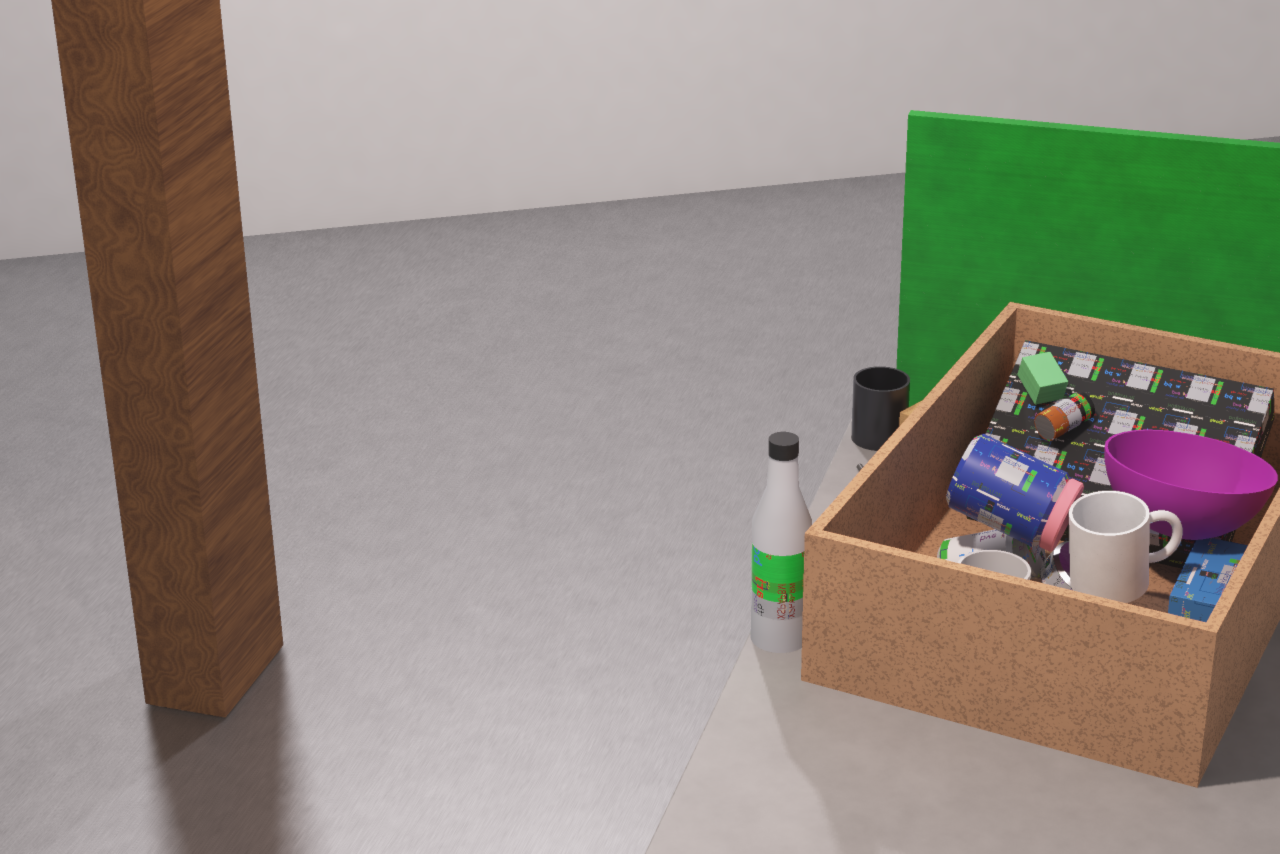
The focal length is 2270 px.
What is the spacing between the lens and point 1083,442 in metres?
2.508

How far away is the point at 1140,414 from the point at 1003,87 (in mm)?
3355

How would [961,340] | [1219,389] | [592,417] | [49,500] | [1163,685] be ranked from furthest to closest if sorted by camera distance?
[592,417]
[49,500]
[961,340]
[1219,389]
[1163,685]

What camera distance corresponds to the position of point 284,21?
206.54 inches

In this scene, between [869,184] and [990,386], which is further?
[869,184]

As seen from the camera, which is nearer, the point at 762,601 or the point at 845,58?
the point at 762,601

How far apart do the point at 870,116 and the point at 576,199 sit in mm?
770

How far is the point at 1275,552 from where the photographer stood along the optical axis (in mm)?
2239

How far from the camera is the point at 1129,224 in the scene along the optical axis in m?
2.937

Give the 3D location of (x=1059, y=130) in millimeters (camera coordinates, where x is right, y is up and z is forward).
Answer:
(537, 379, 2908)

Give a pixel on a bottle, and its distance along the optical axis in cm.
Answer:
[779, 551], 225.9 cm

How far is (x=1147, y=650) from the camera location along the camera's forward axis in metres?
2.068

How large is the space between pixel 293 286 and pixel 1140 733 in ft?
11.100

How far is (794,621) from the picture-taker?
230.0 centimetres

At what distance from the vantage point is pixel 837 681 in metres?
2.249

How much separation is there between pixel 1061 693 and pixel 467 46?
3.532 metres

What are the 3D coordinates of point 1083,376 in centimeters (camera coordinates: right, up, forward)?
(50.0, 5.7, 256.4)

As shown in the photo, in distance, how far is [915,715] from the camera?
2.214 meters
